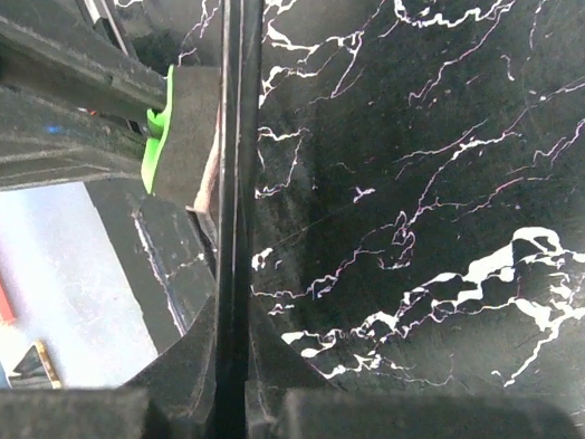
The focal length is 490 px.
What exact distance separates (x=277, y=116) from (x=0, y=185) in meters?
0.21

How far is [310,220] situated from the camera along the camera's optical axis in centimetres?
33.5

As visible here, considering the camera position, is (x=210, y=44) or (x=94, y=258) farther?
(x=94, y=258)

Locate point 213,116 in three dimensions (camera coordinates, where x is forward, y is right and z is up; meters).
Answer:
(0.119, -0.020, 0.025)

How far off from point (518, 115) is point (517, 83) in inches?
0.61

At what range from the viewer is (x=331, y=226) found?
1.073ft

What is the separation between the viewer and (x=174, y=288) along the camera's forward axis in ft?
1.45

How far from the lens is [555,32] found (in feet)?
0.78

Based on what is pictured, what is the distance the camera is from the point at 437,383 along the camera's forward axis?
30.2cm

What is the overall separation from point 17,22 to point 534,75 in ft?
0.74

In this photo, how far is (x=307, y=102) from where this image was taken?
32.0cm

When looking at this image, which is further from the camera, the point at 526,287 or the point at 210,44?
the point at 210,44

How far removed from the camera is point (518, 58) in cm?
24.7

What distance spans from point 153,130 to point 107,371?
0.50 meters

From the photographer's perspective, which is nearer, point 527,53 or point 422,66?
point 527,53

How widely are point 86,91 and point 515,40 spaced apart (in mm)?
207

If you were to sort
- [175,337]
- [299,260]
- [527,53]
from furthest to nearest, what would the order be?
1. [175,337]
2. [299,260]
3. [527,53]

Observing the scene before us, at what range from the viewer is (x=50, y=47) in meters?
0.12

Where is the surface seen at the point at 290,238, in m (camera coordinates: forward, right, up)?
(0.349, -0.002, -0.014)

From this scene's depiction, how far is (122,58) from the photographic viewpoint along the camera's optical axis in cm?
13.0

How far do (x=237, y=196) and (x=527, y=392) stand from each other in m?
0.26

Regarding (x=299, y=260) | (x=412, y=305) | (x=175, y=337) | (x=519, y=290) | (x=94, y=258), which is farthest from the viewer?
(x=94, y=258)

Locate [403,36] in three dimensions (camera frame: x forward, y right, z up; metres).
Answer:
(0.277, 0.060, 0.100)
